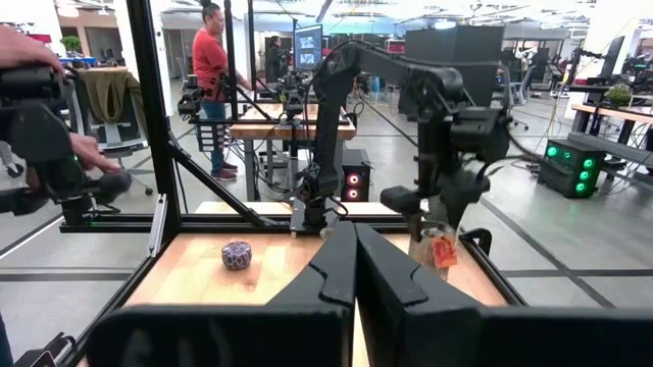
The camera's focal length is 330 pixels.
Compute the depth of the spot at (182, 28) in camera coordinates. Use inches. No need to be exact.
181 in.

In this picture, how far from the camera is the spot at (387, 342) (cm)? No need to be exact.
7 cm.

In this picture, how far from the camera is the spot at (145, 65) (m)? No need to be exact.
0.69 m.

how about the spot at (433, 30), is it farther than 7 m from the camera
No.

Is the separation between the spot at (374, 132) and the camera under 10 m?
Yes.

